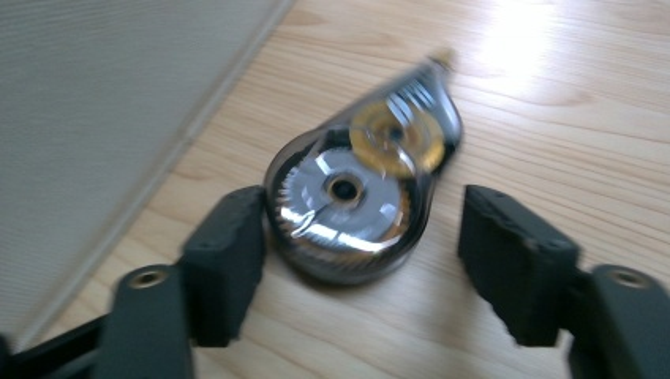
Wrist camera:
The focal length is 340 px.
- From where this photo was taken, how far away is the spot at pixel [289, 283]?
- 4.0 in
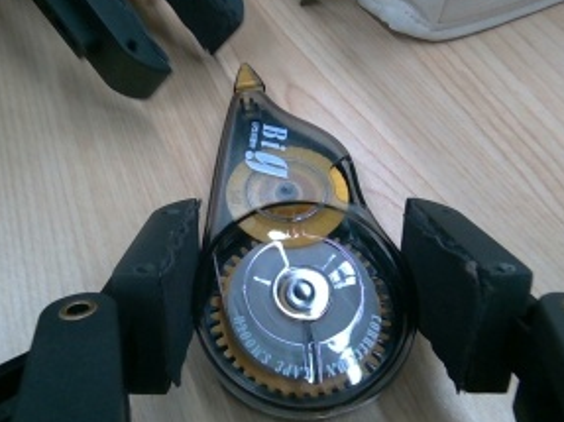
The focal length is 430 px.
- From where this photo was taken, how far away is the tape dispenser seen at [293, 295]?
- 3.2 in
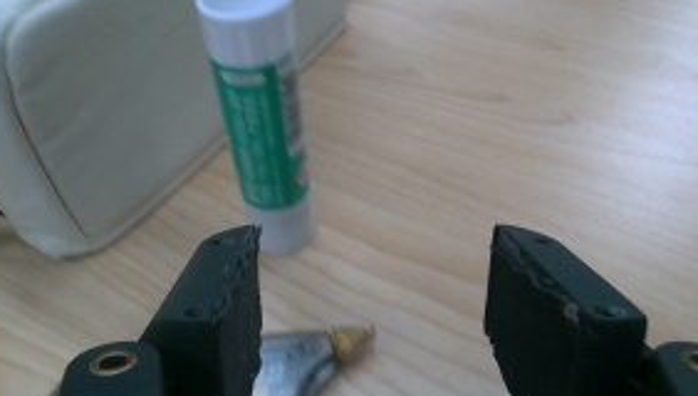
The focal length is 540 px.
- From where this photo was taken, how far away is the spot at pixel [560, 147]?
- 9.6 in
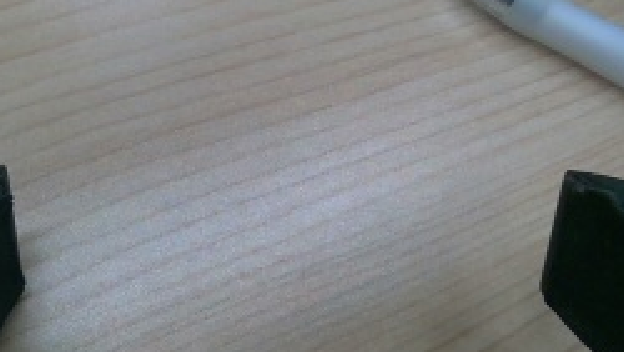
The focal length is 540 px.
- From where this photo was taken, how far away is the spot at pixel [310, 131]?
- 4.7 in
